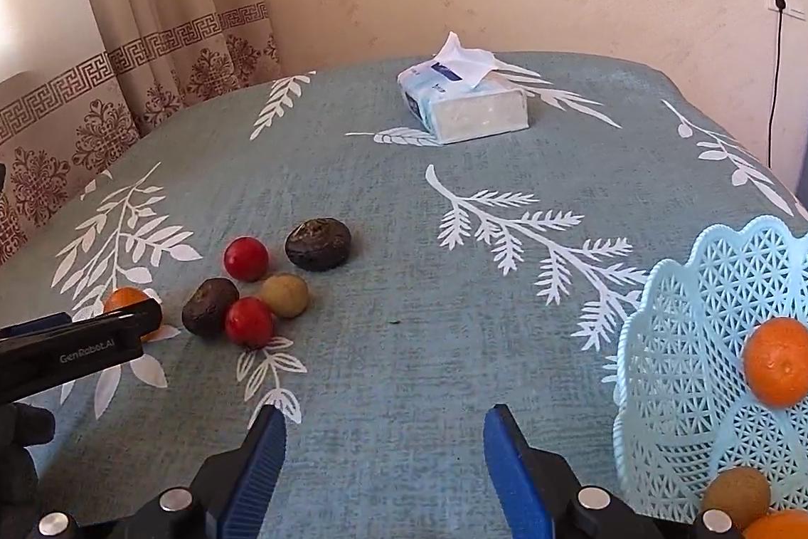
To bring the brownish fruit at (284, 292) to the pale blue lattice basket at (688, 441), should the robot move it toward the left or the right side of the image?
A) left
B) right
B
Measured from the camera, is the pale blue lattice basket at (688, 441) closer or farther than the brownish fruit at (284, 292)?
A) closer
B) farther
A
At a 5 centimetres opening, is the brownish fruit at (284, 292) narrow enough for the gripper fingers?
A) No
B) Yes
B
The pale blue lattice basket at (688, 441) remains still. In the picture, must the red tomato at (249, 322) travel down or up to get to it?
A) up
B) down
B
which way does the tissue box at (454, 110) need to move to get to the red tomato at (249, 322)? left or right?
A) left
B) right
A
